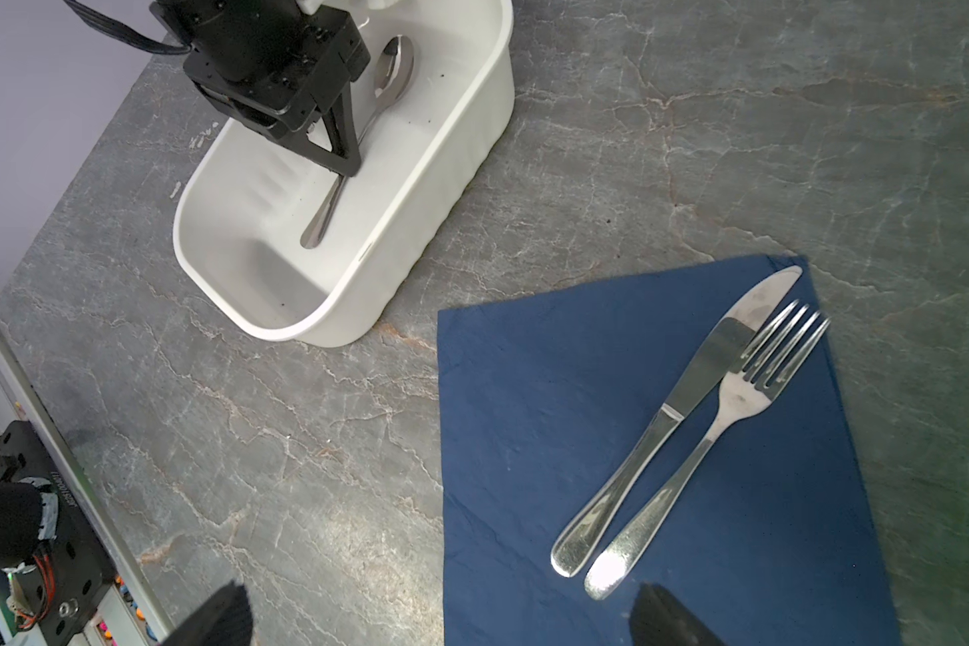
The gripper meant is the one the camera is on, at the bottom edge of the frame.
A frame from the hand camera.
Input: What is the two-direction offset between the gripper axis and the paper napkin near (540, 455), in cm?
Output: Right by 6 centimeters; down by 7 centimeters
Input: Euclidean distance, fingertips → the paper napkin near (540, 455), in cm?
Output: ~17 centimeters
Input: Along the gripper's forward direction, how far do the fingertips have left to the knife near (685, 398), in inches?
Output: ~5 inches
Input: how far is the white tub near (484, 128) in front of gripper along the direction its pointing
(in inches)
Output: ~10 inches
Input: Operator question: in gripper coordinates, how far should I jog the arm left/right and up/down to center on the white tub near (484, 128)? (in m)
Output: Right by 0.03 meters; up by 0.08 meters
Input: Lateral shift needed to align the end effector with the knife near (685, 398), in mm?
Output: Right by 130 millimeters
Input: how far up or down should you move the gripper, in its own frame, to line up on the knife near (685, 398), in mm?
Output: Down by 36 millimeters
